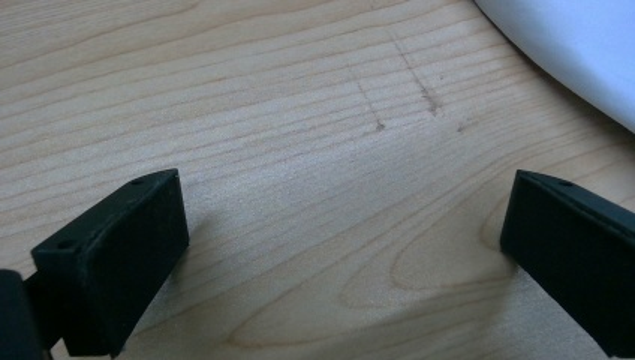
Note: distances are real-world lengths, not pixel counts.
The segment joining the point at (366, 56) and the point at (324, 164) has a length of 50 mm.
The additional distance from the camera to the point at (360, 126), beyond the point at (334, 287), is 21 mm.
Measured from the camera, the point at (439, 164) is 107 mm away.
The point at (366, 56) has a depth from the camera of 126 mm.
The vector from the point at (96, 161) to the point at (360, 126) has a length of 89 mm.
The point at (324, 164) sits 107 mm from the camera.
